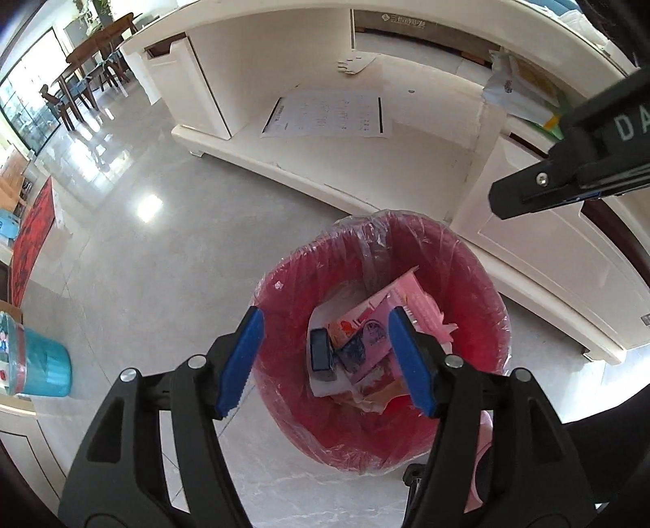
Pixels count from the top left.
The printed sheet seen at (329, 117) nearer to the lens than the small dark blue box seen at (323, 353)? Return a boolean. false
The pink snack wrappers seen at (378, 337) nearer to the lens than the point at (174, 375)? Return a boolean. false
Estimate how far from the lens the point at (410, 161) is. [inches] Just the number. 16.7
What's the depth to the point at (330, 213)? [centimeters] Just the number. 49.7
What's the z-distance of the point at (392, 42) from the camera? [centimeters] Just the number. 80.7
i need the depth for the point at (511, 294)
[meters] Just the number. 0.325
